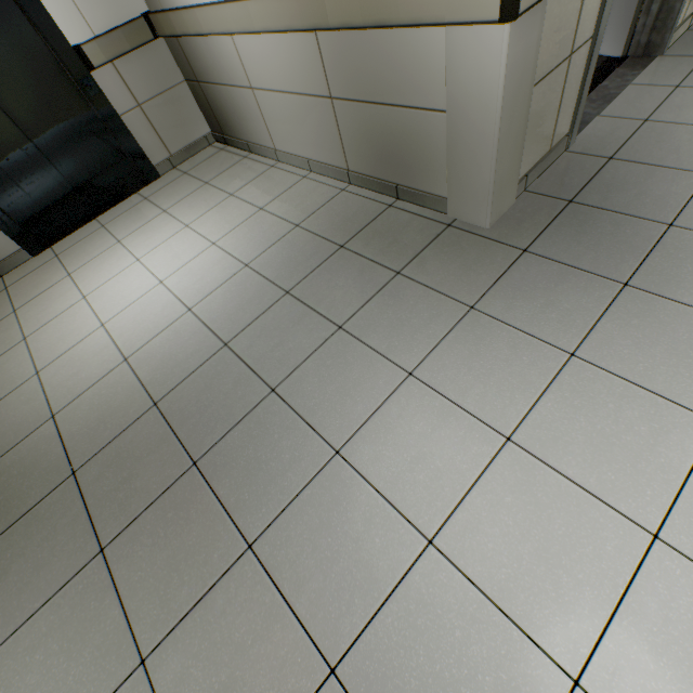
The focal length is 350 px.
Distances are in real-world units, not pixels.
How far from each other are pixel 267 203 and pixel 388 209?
43.2 inches

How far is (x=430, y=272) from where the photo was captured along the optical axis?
202cm

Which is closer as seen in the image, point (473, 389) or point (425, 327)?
point (473, 389)

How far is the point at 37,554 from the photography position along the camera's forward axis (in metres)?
1.58

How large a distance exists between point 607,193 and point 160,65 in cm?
409

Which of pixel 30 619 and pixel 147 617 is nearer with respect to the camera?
pixel 147 617

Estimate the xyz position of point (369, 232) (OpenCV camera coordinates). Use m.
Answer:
(0.16, -0.78, 2.38)

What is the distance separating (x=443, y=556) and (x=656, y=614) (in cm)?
60

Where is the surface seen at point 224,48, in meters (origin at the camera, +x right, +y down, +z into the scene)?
(-0.97, -2.38, 2.77)

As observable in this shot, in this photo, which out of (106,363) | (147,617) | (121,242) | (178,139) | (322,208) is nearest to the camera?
(147,617)

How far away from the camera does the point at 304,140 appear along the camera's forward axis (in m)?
2.85

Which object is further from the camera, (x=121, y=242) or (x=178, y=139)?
(x=178, y=139)

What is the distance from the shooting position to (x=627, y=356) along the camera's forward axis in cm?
146

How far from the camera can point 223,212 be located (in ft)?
9.94

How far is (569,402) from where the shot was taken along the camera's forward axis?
4.64 ft

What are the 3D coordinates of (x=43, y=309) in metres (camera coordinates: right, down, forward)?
(-2.46, -0.30, 2.82)

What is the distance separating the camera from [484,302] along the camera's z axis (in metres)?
1.80

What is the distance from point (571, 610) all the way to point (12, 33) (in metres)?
5.03

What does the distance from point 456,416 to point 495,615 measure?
0.68m

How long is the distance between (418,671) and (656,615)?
0.72 metres

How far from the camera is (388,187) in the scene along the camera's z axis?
2508 mm

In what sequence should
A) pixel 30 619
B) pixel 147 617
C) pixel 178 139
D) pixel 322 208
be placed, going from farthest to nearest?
1. pixel 178 139
2. pixel 322 208
3. pixel 30 619
4. pixel 147 617

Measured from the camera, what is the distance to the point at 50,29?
2811mm
